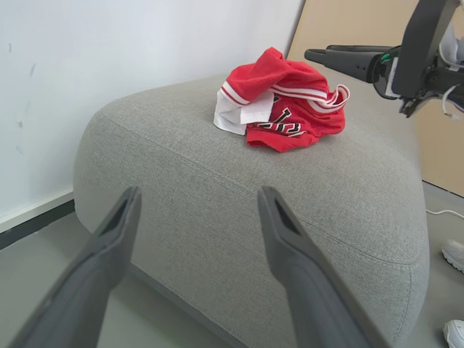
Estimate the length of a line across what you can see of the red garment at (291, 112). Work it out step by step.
True size ≈ 18.3 cm
Edge pixels: (228, 76), (332, 135)
Size in the image = √((332 - 228)² + (135 - 76)²) = 120 px
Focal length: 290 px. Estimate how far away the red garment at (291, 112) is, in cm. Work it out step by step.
Distance from the camera = focal length × true size / size in the image = 290 × 18.3 / 120 = 44.2 cm
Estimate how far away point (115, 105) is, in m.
0.479
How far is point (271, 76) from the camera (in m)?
0.388
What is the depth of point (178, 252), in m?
0.423
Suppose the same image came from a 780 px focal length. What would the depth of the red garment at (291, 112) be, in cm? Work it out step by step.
Distance from the camera = focal length × true size / size in the image = 780 × 18.3 / 120 = 119.0 cm
